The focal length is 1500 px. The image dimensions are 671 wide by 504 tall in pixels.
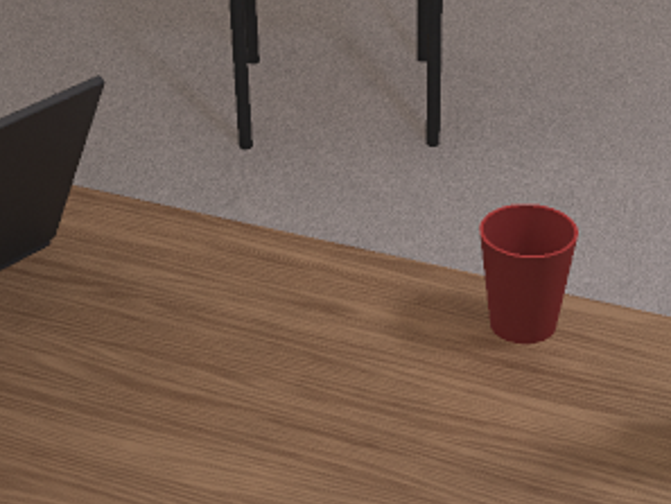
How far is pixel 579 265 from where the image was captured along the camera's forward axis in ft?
8.825

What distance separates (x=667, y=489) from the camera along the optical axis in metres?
1.078

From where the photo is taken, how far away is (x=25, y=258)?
4.420ft

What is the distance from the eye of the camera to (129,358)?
4.017 feet

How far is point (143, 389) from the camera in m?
1.190

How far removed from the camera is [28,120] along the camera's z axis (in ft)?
3.808

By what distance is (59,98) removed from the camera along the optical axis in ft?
3.852

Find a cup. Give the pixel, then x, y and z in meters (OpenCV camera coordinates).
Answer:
(527, 279), at (0.152, 0.021, 1.179)

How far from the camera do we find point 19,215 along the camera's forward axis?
1.276 meters
